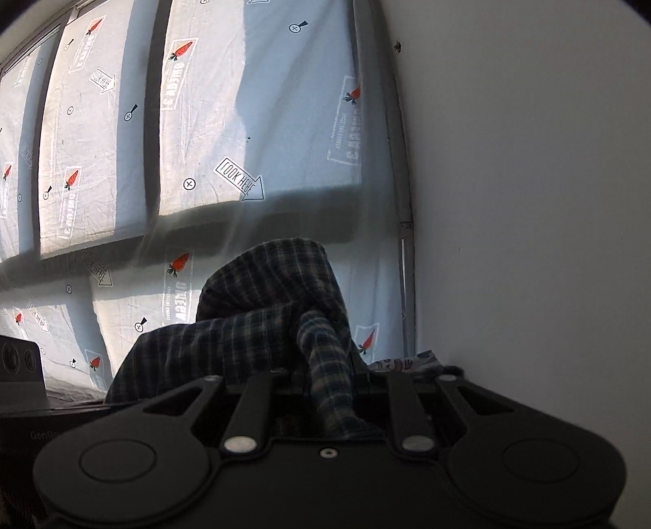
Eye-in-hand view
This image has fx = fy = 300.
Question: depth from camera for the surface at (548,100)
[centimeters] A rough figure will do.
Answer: 16 cm

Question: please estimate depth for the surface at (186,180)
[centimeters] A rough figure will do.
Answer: 62 cm

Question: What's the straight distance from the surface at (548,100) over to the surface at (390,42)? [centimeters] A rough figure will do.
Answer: 56 cm

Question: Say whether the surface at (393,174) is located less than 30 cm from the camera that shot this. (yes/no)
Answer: no

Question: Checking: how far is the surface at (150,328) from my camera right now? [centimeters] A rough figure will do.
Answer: 68 cm

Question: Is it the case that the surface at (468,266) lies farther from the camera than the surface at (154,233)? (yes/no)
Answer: no

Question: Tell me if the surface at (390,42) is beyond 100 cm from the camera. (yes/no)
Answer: no

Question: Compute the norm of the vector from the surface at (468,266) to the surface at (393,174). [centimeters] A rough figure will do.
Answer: 31 cm

